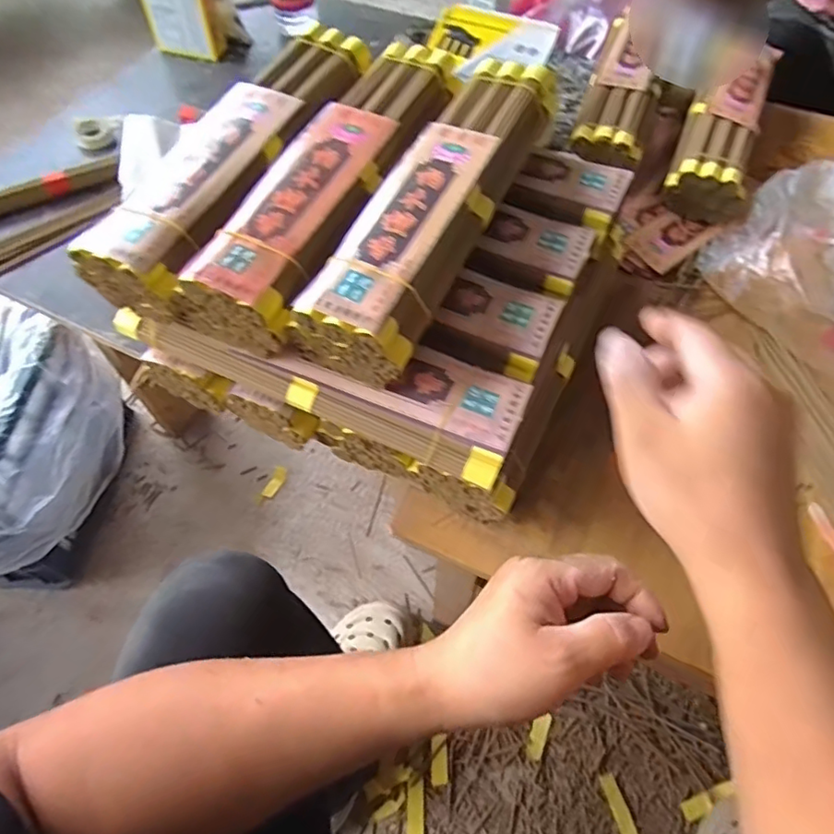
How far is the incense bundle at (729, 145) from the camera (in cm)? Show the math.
Edge pixels: (765, 46), (724, 224)
Physical size ≈ 22.1 cm
Apparent size = √((765 − 724)² + (224 − 46)²) = 183 px
Focal length ≈ 580 px
Distance from the camera = focal length × physical size ÷ apparent size = 580 × 22.1 ÷ 183 = 70.0 cm
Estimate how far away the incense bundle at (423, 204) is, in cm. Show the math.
Edge pixels: (511, 62), (330, 369)
Physical size ≈ 27.4 cm
Apparent size = √((511 − 330)² + (369 − 62)²) = 356 px
Distance from the camera = focal length × physical size ÷ apparent size = 580 × 27.4 ÷ 356 = 44.6 cm
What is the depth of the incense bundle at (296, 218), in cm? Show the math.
Edge pixels: (411, 46), (213, 337)
Physical size ≈ 27.8 cm
Apparent size = √((411 − 213)² + (337 − 46)²) = 352 px
Distance from the camera = focal length × physical size ÷ apparent size = 580 × 27.8 ÷ 352 = 45.8 cm
